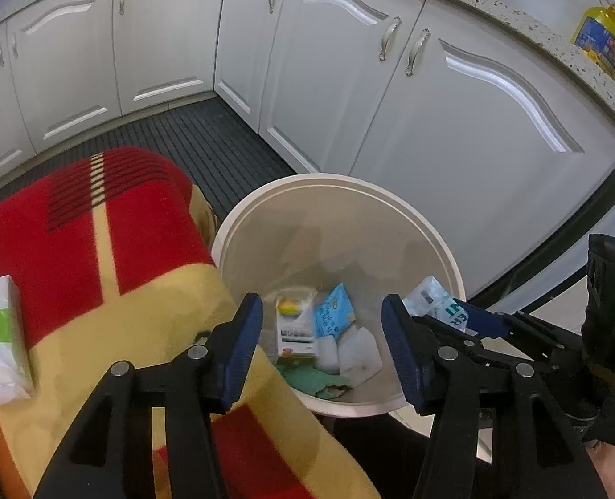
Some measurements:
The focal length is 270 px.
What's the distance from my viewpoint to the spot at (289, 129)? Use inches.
32.2 inches
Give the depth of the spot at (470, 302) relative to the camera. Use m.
0.563 metres
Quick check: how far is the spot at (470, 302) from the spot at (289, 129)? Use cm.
72.3 centimetres
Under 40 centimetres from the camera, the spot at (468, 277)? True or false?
False
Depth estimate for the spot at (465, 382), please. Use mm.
62 millimetres
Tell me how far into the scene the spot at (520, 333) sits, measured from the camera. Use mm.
153 millimetres
